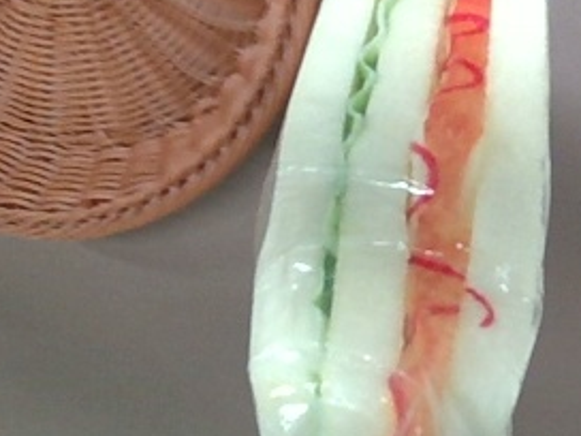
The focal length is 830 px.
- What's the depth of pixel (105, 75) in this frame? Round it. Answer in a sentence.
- It's 46 cm away.
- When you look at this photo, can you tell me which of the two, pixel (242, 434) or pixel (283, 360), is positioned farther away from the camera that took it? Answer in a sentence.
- That would be pixel (242, 434).
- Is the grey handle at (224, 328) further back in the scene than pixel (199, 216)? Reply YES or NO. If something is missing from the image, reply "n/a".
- n/a
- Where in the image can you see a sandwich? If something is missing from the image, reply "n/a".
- (400, 323)
